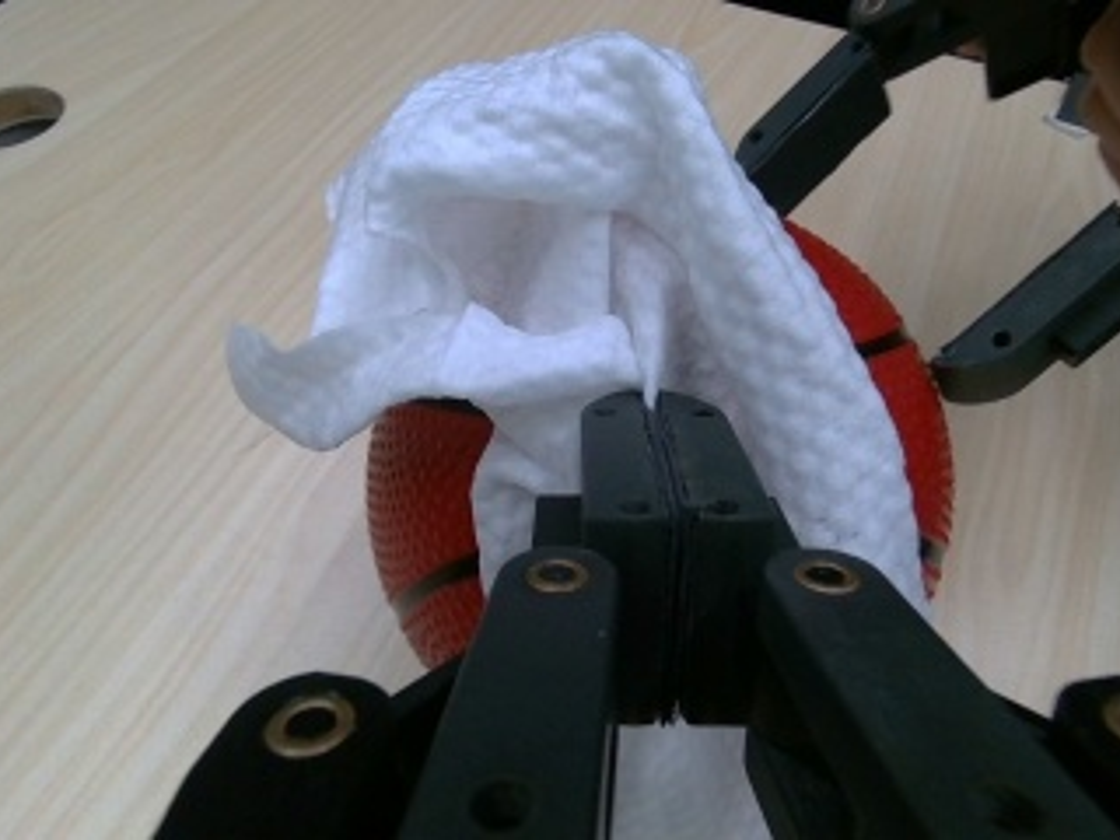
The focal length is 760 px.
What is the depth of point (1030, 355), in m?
0.14
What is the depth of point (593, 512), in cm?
8.0
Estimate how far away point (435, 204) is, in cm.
10.9
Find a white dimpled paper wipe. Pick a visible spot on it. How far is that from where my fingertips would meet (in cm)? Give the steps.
Where the fingertips would meet: at (649, 470), depth ~ 11.4 cm
White dimpled paper wipe: at (614, 229), depth ~ 11.2 cm
Ahead = object depth - fingertip depth = 11.2 - 11.4 = -0.2 cm
Right of the fingertips ~ -0.5 cm
Down from the fingertips ~ -3.6 cm
Distance = sqrt(ahead**2 + right**2 + down**2) = sqrt((-0.2)**2 + (-0.5)**2 + (-3.6)**2) = 3.6 cm
